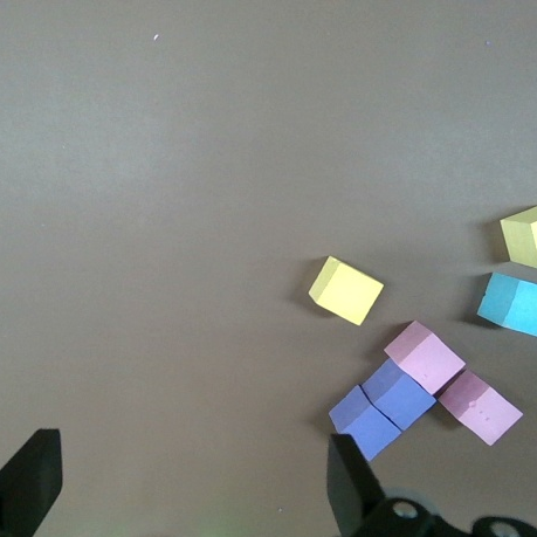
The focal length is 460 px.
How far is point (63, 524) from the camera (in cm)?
70.8
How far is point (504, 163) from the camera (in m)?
0.580
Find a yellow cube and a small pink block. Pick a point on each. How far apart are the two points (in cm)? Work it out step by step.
Yellow cube: pixel (345, 291), depth ≈ 55.8 cm
Small pink block: pixel (473, 403), depth ≈ 58.8 cm
Difference in the image plane ≈ 22.8 cm
Depth difference = 58.8 − 55.8 = 3.0 cm
Total distance = √(difference in the image plane² + depth difference²) = √(22.8² + 3.0²) = 23.0 cm
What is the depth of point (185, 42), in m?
0.562
